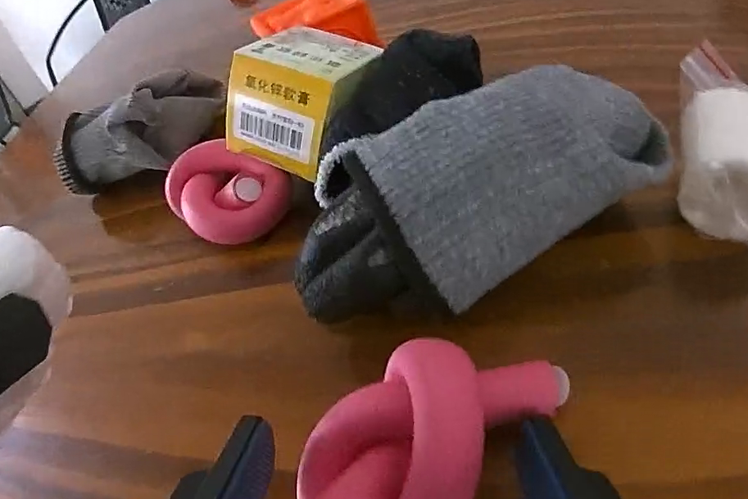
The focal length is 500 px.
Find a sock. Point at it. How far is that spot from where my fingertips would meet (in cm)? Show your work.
Where the fingertips would meet: at (396, 434), depth ≈ 12.9 cm
Sock: at (473, 186), depth ≈ 12.7 cm
Forward = object depth - fingertip depth = 12.7 - 12.9 = -0.2 cm
Right of the fingertips ≈ 2.0 cm
Down from the fingertips ≈ -6.5 cm
Straight-line distance = √(forward² + right² + down²) = √((-0.2)² + 2.0² + (-6.5)²) = 6.8 cm
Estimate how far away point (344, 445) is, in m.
0.113
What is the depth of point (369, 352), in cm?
15.6
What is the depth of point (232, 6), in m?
0.442
